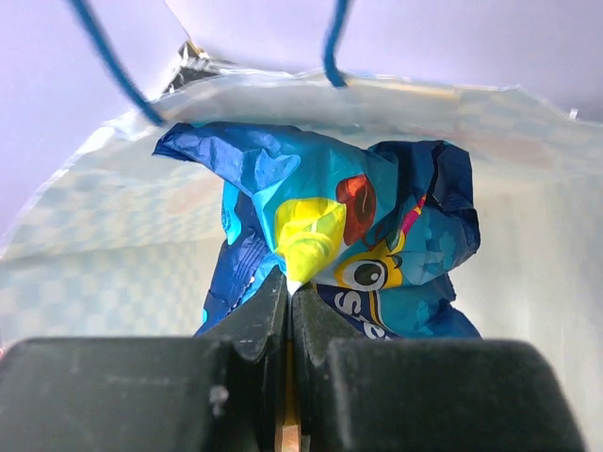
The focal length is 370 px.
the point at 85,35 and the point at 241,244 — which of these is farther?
the point at 85,35

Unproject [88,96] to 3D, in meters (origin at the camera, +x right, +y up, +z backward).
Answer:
(-0.355, 0.227, -0.629)

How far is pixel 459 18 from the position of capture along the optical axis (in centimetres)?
38.2

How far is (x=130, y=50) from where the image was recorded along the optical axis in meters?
0.66

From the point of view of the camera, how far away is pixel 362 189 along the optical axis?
133 millimetres

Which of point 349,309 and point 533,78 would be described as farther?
point 533,78

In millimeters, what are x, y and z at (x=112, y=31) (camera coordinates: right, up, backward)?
(-313, 338, -627)

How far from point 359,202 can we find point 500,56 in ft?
1.23

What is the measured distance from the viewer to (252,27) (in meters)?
0.59

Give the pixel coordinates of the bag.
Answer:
[114,255]

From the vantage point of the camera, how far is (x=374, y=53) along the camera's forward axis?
1.608ft

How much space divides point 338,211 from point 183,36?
754mm

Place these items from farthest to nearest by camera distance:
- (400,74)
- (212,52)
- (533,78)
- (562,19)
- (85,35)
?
(212,52)
(85,35)
(400,74)
(533,78)
(562,19)

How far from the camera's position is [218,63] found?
69.8 centimetres

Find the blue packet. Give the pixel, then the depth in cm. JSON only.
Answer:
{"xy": [367, 236], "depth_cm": 14.8}

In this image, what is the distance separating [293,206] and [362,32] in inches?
16.89

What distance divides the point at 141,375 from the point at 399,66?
52.9 cm

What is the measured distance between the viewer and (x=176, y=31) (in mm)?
720

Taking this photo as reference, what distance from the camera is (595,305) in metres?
0.33
